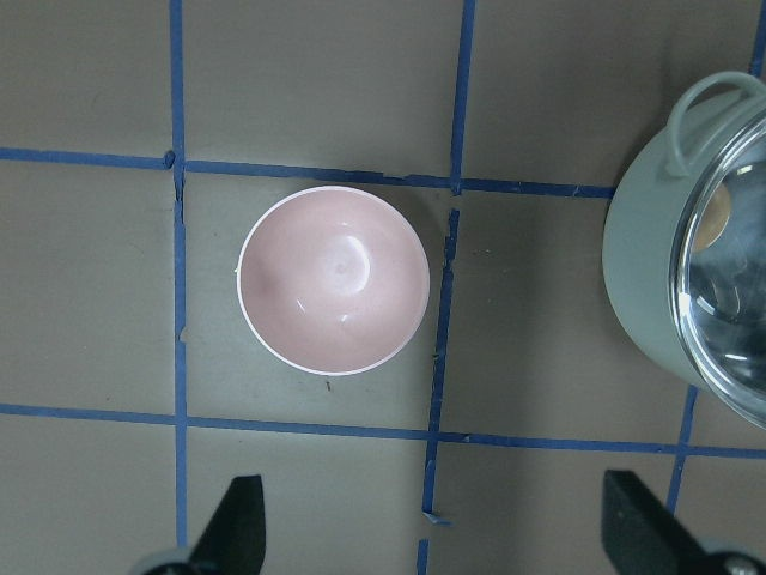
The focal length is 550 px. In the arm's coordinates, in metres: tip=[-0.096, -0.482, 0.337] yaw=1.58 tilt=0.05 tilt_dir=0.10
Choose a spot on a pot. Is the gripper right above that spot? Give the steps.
Pot: at (685, 232)
Spot straight below the gripper: (402, 301)
Gap right in the image ≈ 0.180 m
Gap up in the image ≈ 0.058 m
Image right, in the arm's axes = (cos(yaw), sin(yaw)) = (cos(1.58), sin(1.58)) = (-0.009, 1.000)
Image up, in the arm's axes = (-sin(yaw), cos(yaw)) = (-1.000, -0.009)
Move = gap right × image right + gap up × image up = 0.180 × (-0.009, 1.000) + 0.058 × (-1.000, -0.009) = (-0.060, 0.179) m
New position = tip + move = (-0.096, -0.482) + (-0.060, 0.179) = (-0.156, -0.303) m
Length of the move = √((-0.060)² + 0.179²) = 0.189 m
Lined up (within 0.02 m)? 0.189 ≥ 0.02, so no
